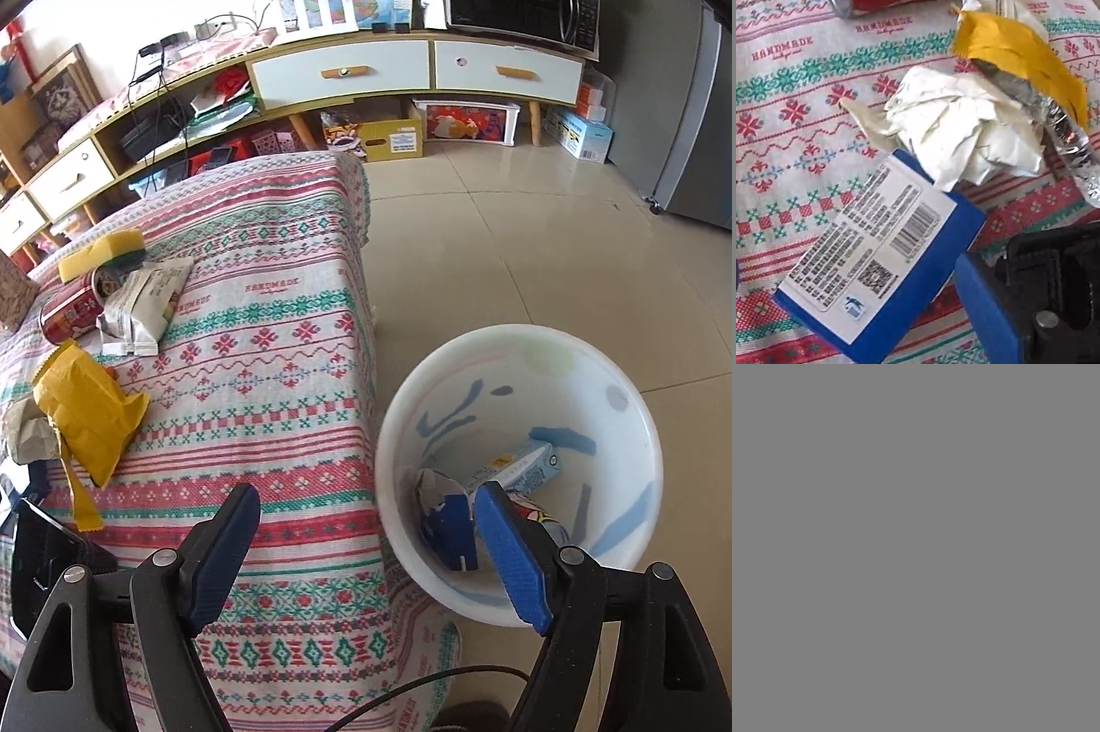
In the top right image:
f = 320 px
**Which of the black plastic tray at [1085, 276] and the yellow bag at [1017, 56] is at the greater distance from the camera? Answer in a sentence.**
Out of the black plastic tray at [1085, 276] and the yellow bag at [1017, 56], the one further from the camera is the black plastic tray.

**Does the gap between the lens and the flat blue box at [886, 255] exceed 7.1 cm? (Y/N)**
Y

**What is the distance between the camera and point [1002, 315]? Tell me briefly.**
Point [1002, 315] is at a depth of 8.2 cm.

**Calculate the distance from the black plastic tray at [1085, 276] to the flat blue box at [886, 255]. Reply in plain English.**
Straight-line distance, the black plastic tray at [1085, 276] to the flat blue box at [886, 255]: 13.2 cm.

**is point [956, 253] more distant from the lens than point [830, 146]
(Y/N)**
N

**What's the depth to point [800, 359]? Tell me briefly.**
Point [800, 359] lies at roughly 13.3 cm from the camera.

